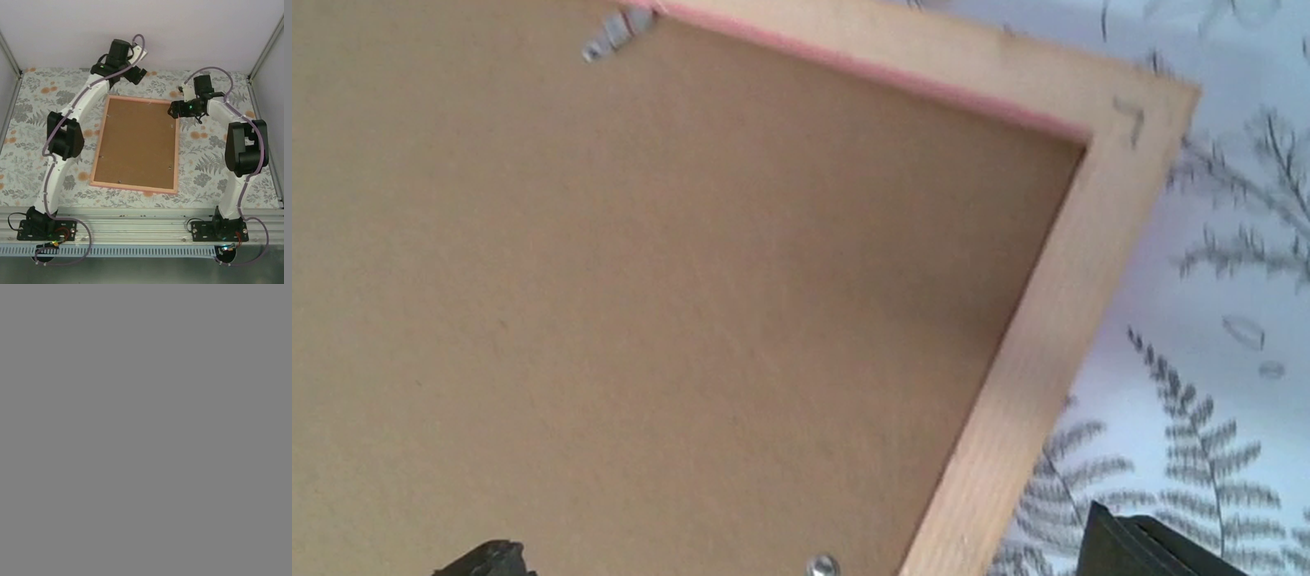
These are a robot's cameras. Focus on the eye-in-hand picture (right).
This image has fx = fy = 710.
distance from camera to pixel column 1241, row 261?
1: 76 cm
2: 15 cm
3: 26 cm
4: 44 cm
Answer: 2
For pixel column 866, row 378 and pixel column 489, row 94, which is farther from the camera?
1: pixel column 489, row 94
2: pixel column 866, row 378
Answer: 1
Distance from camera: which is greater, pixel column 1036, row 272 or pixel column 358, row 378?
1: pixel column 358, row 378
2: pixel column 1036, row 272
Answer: 1
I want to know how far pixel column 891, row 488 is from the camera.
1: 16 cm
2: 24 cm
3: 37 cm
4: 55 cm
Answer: 1
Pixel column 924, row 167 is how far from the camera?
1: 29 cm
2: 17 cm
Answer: 2
